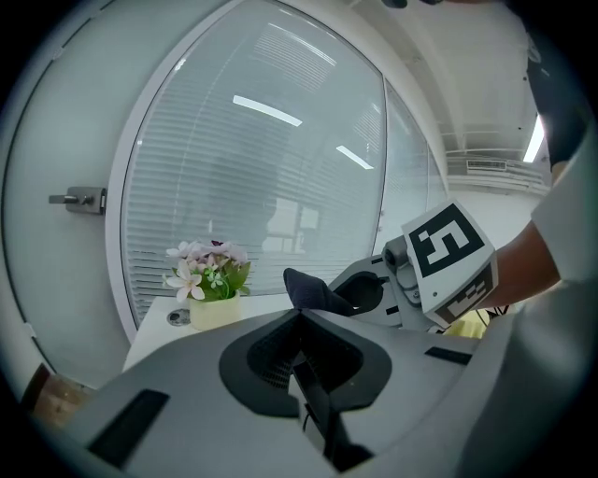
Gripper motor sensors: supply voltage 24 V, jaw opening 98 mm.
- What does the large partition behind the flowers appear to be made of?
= The partition appears to be made of glass.
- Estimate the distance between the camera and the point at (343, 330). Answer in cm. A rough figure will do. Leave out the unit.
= 7
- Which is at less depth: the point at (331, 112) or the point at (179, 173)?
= point at (179, 173)
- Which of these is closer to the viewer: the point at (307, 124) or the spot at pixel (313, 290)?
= spot at pixel (313, 290)
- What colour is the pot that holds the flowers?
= Pale yellow
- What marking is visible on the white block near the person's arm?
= The white block bears a black-and-white square pattern resembling a fiducial marker.
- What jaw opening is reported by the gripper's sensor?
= The reported jaw opening is 98 mm.
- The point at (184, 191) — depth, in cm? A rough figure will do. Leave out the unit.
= 31
